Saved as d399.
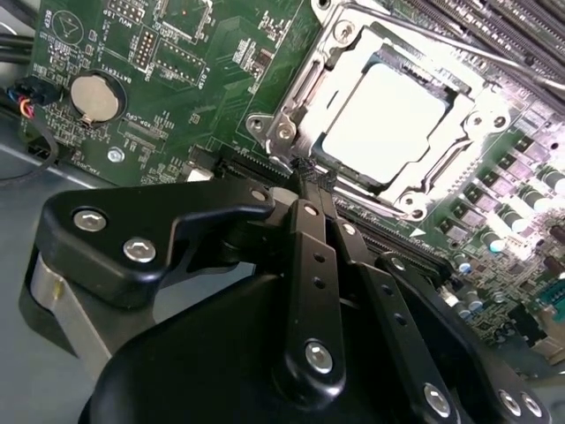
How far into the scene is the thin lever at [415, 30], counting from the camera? Around 14cm.
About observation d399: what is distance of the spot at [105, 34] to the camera Around 14cm.
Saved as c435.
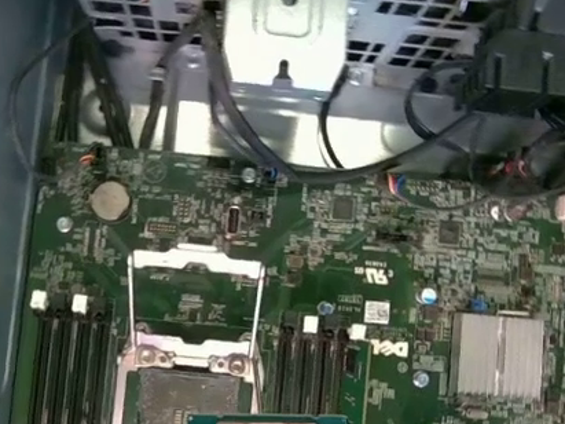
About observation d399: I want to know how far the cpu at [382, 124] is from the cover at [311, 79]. Around 4cm.
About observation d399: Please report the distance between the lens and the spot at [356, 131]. Around 15cm.
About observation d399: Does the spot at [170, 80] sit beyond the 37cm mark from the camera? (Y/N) N.
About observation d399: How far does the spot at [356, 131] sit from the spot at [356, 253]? Around 6cm.
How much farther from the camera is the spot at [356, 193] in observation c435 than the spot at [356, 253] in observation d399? 19cm.
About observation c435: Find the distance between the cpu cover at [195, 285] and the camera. Around 28cm.
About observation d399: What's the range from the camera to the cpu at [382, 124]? Around 15cm.
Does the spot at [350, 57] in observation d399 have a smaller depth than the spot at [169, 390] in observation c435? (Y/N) Y.
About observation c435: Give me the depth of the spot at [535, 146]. Around 30cm.
